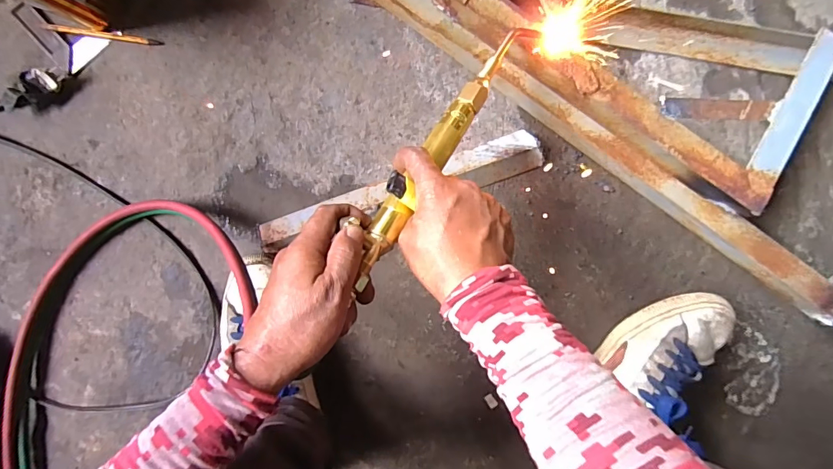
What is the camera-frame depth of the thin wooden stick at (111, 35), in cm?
54.2
